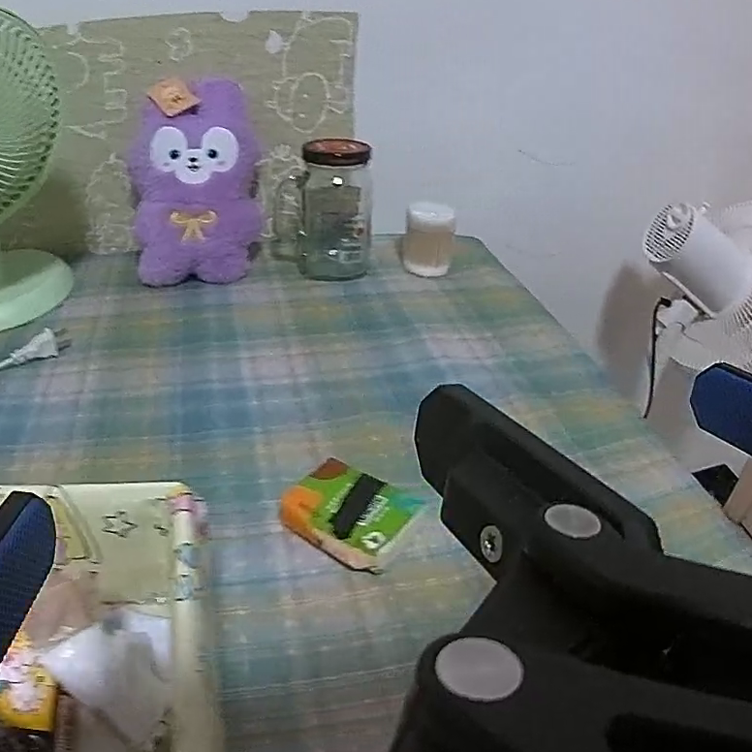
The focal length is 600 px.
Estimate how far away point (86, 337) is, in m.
0.537
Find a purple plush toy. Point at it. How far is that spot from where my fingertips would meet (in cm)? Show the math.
Where the fingertips would meet: pixel (286, 486), depth ≈ 13.1 cm
Purple plush toy: pixel (192, 162), depth ≈ 58.4 cm
Ahead = object depth − fingertip depth = 58.4 − 13.1 = 45.3 cm
Right of the fingertips ≈ -9.6 cm
Down from the fingertips ≈ -20.6 cm
Total distance = √(ahead² + right² + down²) = √(45.3² + (-9.6)² + (-20.6)²) = 50.7 cm
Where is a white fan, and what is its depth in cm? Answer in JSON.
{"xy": [746, 271], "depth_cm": 61.6}
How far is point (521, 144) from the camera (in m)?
0.707
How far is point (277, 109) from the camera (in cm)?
65.1
